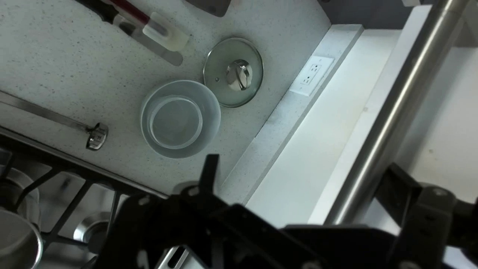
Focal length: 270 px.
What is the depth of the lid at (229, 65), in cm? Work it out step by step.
True size ≈ 16.8 cm
Edge pixels: (214, 46), (253, 96)
Size in pixels = √((253 − 214)² + (96 − 46)²) = 63 px
Depth = focal length × true size ÷ size in pixels = 270 × 16.8 ÷ 63 = 72.0 cm
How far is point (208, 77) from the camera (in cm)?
65.6
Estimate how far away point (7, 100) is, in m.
0.474
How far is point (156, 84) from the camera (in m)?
0.604
